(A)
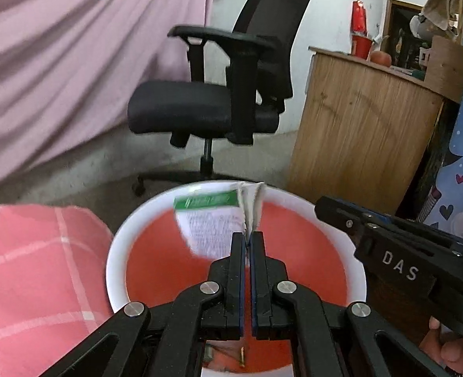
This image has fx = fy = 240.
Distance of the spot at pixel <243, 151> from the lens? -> about 1534 mm
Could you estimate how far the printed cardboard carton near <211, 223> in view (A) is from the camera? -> about 146 mm
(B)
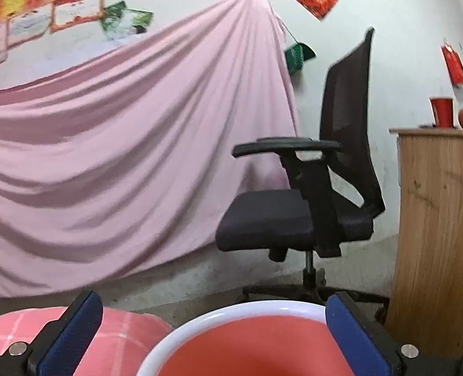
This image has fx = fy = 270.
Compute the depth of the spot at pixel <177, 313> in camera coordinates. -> about 1114 mm
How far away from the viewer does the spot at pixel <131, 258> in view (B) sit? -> about 1032 mm
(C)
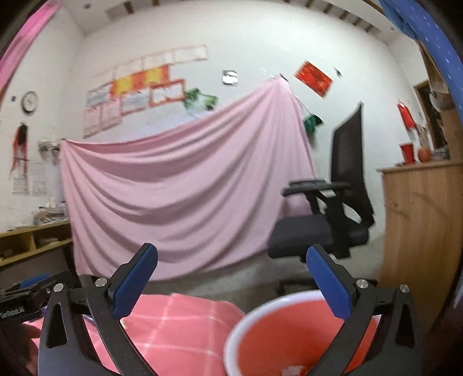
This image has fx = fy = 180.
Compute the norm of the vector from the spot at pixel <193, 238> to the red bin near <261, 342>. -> about 856 mm
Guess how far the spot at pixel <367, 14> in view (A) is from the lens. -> about 2055 mm
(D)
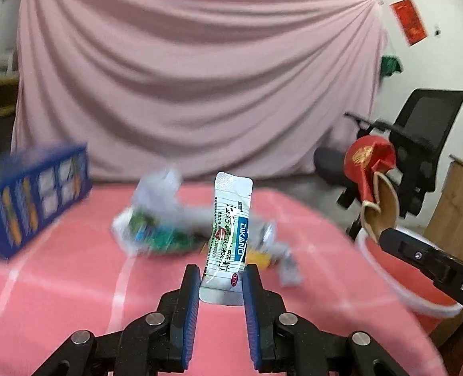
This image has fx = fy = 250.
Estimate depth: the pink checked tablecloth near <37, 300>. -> about 136 mm
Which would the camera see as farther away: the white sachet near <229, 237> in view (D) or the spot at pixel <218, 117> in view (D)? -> the spot at pixel <218, 117> in view (D)
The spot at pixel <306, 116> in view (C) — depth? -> about 1097 mm
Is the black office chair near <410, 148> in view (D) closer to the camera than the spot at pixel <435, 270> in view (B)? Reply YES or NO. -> NO
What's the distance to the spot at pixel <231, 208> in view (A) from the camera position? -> about 137 mm
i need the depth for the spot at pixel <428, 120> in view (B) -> about 1577 mm
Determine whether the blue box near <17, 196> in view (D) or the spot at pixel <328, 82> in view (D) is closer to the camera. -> the blue box near <17, 196> in view (D)
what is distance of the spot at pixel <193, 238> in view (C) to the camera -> about 1062 mm
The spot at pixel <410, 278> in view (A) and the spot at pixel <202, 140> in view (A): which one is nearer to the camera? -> the spot at pixel <410, 278> in view (A)
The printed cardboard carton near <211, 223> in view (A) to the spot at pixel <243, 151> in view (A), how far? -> about 1415 mm
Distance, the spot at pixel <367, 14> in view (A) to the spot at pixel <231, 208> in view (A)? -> about 3317 mm
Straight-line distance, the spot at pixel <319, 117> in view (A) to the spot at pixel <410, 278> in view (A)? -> about 675 mm
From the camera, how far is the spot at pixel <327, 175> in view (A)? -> about 706 mm
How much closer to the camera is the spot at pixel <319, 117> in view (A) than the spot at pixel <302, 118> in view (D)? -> 499 mm
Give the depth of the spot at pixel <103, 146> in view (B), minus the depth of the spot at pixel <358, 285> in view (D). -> 748 mm
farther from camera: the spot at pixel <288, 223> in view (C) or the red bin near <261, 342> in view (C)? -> the spot at pixel <288, 223> in view (C)
